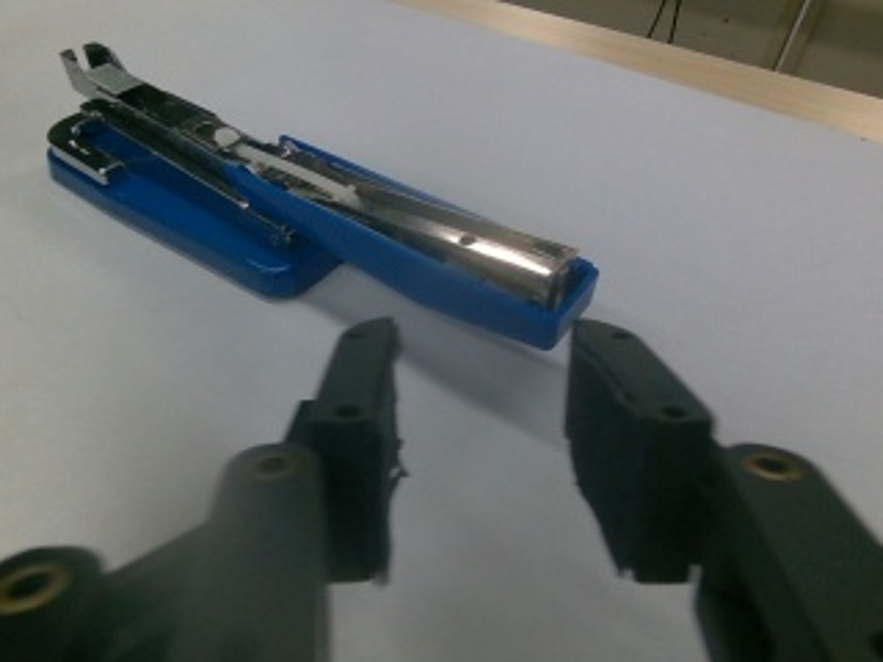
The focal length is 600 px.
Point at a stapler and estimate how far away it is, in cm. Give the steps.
Pixel: (269, 211)
Opposite edges: (275, 295), (335, 156)
Span in pixels = √((335 - 275)² + (295 - 156)²) = 151 px
Real span ≈ 4.6 cm
Distance = focal length × real span / span in pixels = 600 × 4.6 / 151 = 18.3 cm
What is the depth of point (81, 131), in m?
0.224
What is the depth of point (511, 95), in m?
0.284
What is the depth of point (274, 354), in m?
0.172
